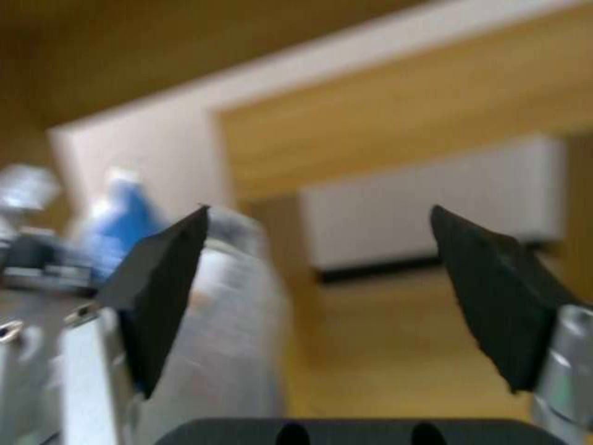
Q: distance from camera to the point at [498, 409] (centimeters)? Round it. Digits only.
A: 45
